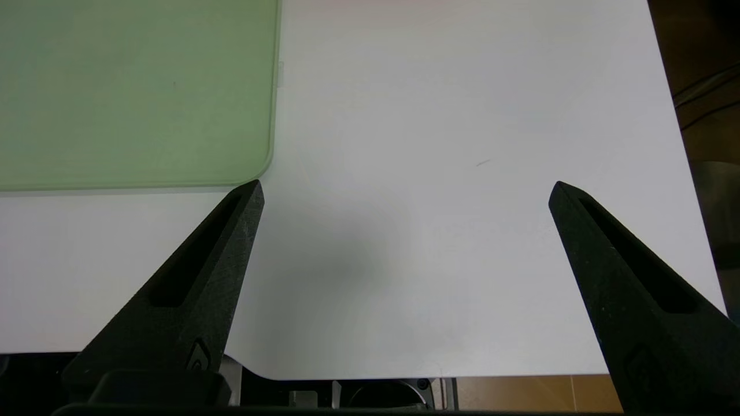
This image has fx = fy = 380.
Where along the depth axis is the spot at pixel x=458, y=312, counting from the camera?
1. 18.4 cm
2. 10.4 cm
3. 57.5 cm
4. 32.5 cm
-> 4. 32.5 cm
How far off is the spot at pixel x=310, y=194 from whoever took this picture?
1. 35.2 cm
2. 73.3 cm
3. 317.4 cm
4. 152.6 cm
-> 1. 35.2 cm
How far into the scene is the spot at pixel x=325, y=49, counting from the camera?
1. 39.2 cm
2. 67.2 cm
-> 1. 39.2 cm
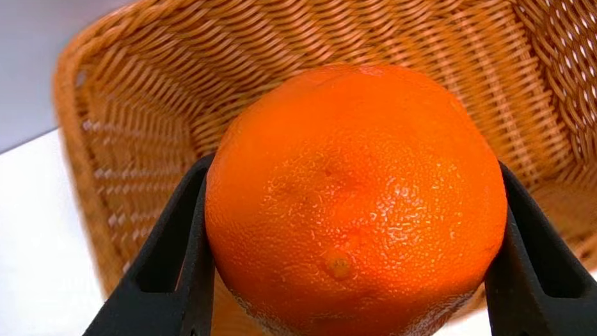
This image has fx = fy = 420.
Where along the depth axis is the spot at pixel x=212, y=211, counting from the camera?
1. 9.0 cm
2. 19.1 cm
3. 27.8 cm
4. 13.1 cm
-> 1. 9.0 cm
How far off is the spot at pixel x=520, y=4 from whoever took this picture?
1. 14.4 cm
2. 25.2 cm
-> 2. 25.2 cm
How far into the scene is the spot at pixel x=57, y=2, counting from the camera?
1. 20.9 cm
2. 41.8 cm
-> 1. 20.9 cm
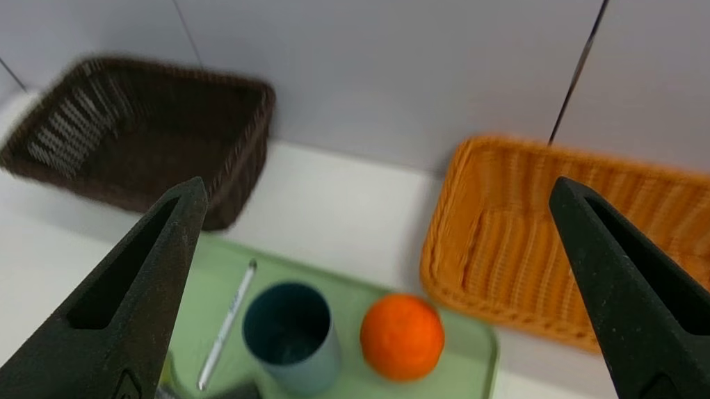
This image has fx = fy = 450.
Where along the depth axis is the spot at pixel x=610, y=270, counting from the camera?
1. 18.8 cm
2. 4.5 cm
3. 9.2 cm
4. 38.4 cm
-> 3. 9.2 cm
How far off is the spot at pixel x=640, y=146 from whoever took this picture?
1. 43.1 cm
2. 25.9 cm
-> 1. 43.1 cm
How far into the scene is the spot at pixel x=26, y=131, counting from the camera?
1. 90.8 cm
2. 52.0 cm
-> 2. 52.0 cm
